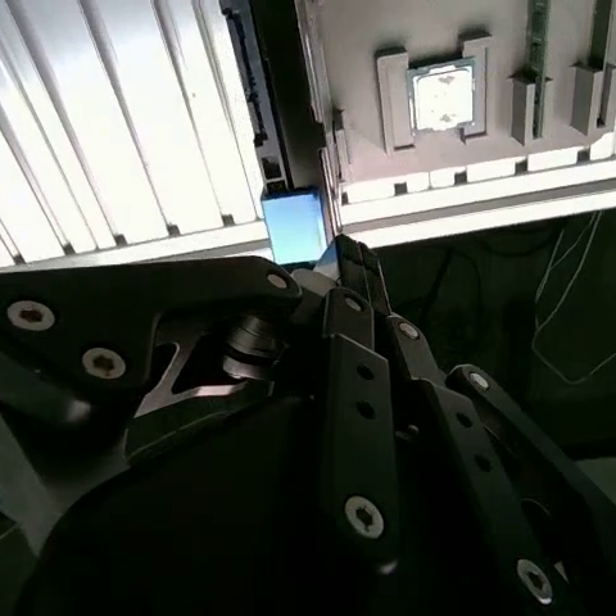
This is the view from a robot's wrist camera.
Please work out how wide the square silver processor chip is. Answer in a sentence.
=> The square silver processor chip is approximately 36 millimetres in width.
Estimate the distance between the camera and the square silver processor chip. Answer in a sentence.
=> From the lens, the square silver processor chip is about 287 millimetres away.
